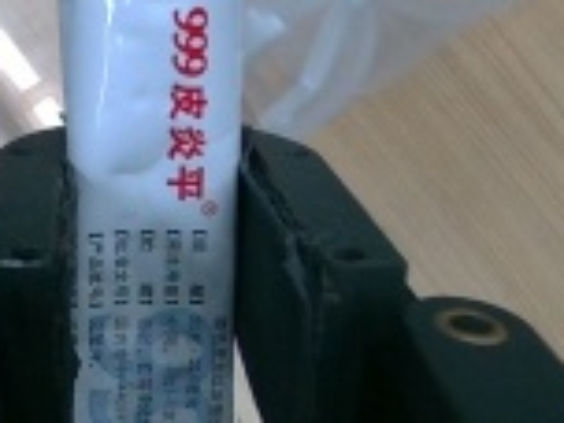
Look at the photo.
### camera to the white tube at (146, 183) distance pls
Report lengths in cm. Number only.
9.1

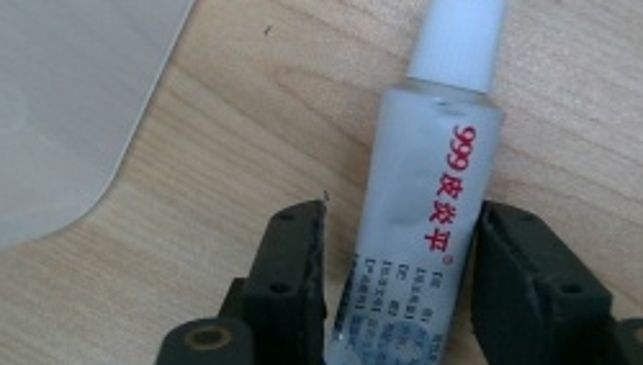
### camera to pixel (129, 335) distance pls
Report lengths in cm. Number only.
12.3

